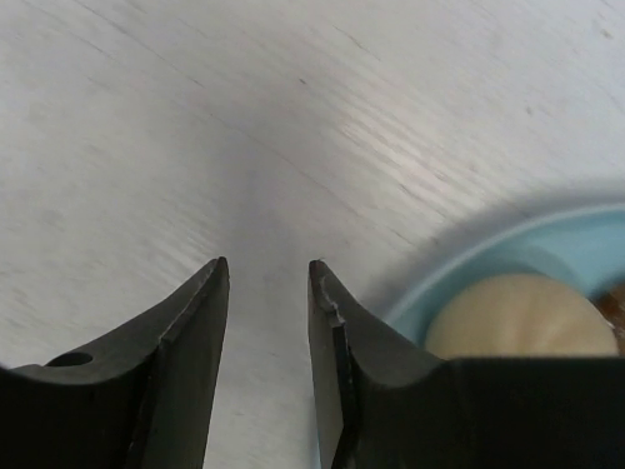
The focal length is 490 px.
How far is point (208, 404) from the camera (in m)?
0.12
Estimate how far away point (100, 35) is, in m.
0.16
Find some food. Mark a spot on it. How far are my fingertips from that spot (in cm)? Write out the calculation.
Where the fingertips would meet: at (267, 271), depth ≈ 14.9 cm
Food: at (519, 314), depth ≈ 14.4 cm
Forward = object depth - fingertip depth = 14.4 - 14.9 = -0.5 cm
Right of the fingertips ≈ 7.5 cm
Down from the fingertips ≈ 1.2 cm
Straight-line distance = sqrt(forward^2 + right^2 + down^2) = sqrt((-0.5)^2 + 7.5^2 + 1.2^2) = 7.6 cm
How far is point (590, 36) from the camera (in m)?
0.16
